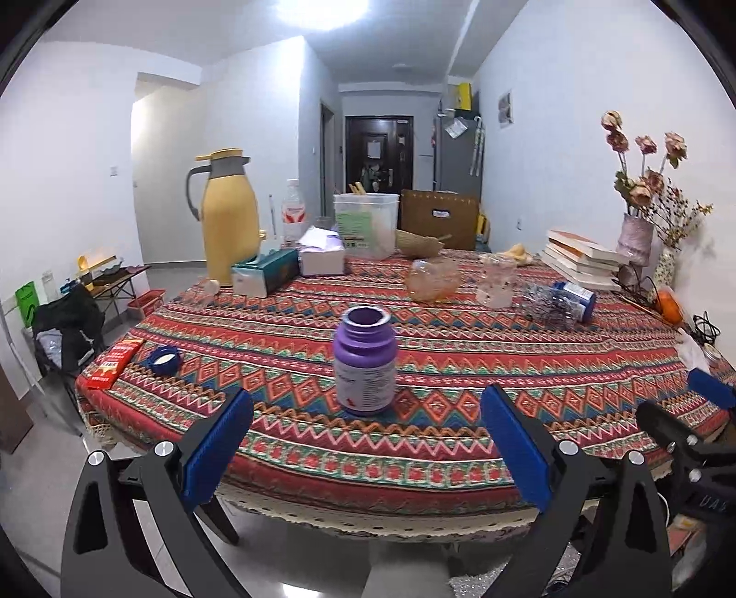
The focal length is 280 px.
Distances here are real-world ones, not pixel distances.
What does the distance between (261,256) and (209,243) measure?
143 mm

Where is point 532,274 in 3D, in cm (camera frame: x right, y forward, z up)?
(46.2, 68.2, 9.6)

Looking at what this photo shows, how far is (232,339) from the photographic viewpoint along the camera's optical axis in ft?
1.301

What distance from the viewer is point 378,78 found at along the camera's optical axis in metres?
3.477

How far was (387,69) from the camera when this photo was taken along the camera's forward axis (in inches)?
124.99

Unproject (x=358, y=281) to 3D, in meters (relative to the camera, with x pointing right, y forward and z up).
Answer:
(-0.014, 0.606, 0.059)

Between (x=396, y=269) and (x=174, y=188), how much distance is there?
11.093ft

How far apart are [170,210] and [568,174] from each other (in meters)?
3.938

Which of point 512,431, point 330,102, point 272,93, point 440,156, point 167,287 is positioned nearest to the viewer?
point 512,431

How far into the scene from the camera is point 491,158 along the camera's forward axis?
239.3cm

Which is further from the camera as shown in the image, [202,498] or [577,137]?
[577,137]

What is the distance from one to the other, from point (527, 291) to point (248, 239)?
22.57 inches

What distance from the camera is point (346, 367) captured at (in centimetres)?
25.0

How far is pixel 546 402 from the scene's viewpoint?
0.269 m

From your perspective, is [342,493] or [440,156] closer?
[342,493]

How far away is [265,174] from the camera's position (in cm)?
259.2

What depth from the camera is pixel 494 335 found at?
40.8 cm

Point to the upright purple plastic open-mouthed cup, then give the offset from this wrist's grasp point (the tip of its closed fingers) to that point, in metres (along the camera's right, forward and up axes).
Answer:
(366, 364), offset (0.001, 0.112, -0.013)
